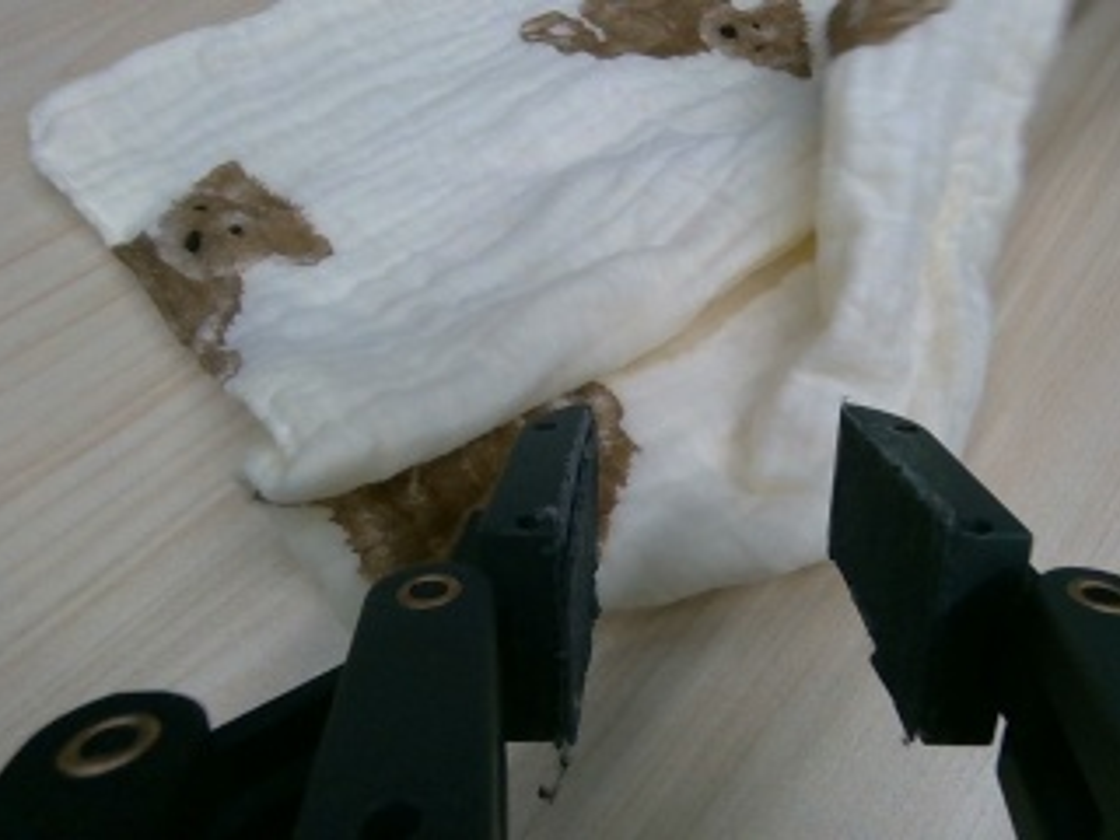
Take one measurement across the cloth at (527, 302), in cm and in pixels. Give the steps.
Actual size ≈ 17.6 cm
Opposite edges: (155, 302), (985, 302)
Apparent size = 985 - 155 = 830 px
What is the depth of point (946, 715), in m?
0.078
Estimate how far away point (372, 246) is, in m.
0.173
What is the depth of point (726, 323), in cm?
16.9
